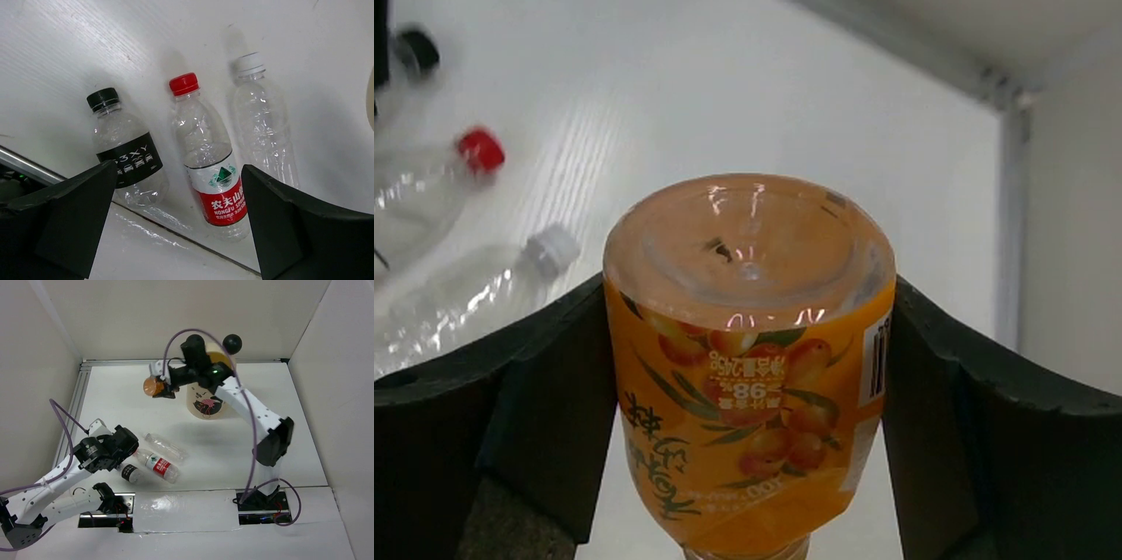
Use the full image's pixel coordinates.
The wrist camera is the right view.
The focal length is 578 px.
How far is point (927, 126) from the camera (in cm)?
65.6
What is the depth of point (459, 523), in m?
0.069
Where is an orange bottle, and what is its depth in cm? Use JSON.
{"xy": [748, 328], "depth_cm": 9.9}
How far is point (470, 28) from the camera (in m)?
0.450
